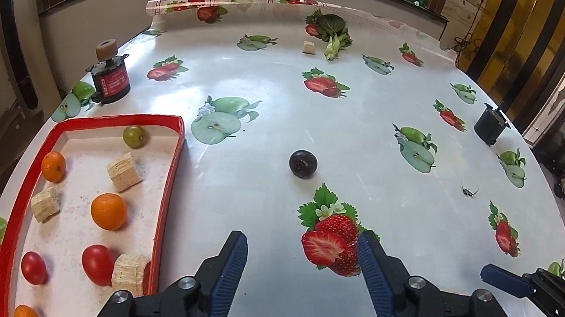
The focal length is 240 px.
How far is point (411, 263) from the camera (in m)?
0.206
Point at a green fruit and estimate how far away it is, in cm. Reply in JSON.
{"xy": [133, 132], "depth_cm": 21.4}
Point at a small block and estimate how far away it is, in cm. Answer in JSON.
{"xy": [308, 46], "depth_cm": 42.7}
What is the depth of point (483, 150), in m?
0.367
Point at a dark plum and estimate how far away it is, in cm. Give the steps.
Pixel: (304, 164)
Opposite edges: (292, 153), (313, 173)
Size in the image = √((313 − 292)² + (173 − 153)²) = 29 px
Actual size ≈ 2.8 cm
Depth = focal length × actual size ÷ size in the image = 240 × 2.8 ÷ 29 = 23.2 cm
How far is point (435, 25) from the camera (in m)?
1.065
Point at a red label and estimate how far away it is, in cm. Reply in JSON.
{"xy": [112, 83], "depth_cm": 24.9}
